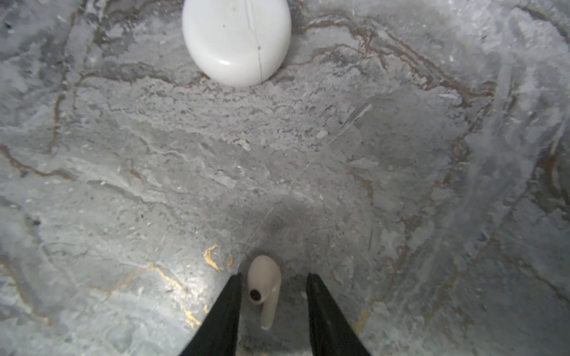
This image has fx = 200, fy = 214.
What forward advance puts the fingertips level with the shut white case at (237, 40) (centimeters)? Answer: 3.9 cm.
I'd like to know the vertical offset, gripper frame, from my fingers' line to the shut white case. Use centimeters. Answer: Up 9.7 cm.
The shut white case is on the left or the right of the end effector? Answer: Left.
